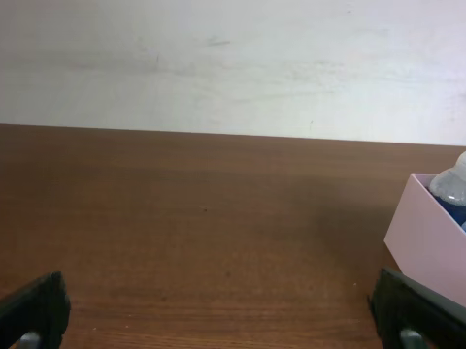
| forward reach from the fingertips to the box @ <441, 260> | 139 mm |
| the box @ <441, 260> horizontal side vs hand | right |
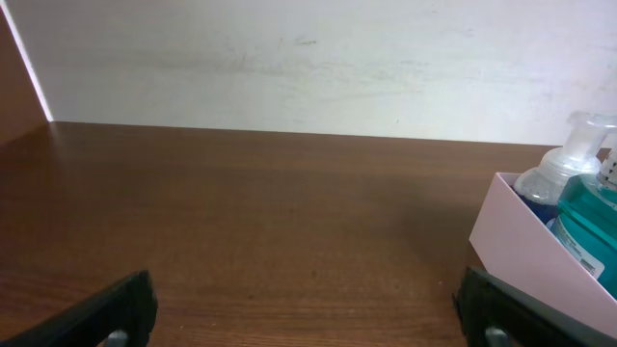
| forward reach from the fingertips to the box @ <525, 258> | 139 mm |
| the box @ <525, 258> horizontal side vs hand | right |
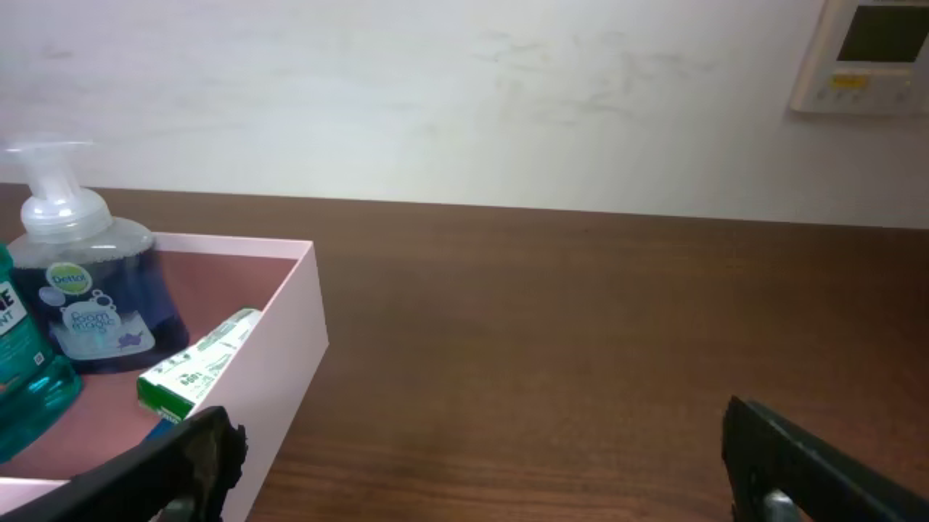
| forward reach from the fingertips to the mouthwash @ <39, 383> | 157 mm |
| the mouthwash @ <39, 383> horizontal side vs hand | left |
